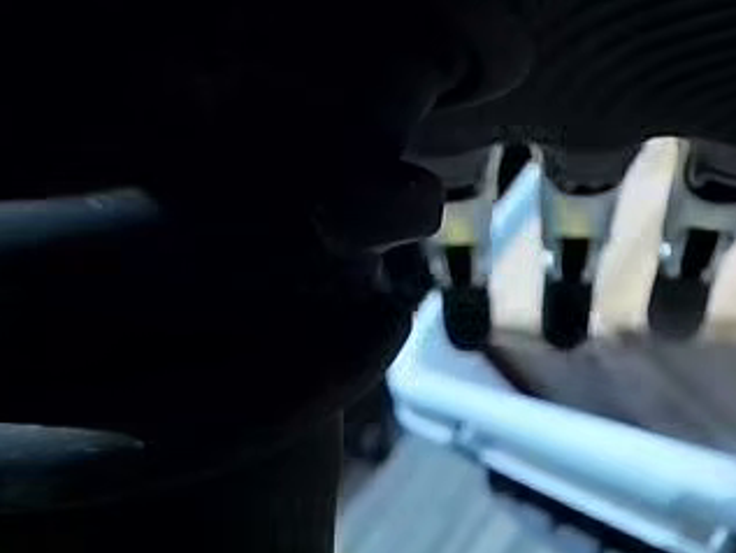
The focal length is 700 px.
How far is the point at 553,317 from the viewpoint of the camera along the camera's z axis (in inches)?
5.85

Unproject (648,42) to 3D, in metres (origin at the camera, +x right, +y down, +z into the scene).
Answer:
(0.030, -0.025, 0.078)

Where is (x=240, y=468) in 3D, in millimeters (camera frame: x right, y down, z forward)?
(-12, 18, 68)

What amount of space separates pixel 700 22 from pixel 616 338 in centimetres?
16.4

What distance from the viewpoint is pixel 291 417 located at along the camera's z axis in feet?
0.21

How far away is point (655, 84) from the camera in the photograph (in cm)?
8.4

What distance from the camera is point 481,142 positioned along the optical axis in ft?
0.34

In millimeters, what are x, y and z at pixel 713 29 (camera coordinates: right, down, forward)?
(36, -26, 76)

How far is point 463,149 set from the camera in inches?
4.16

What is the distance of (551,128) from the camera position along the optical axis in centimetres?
9.4

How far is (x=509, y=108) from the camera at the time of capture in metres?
0.09

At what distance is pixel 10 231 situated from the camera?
0.187ft

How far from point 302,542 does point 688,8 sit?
70 millimetres

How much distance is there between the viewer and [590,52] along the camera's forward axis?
0.264ft
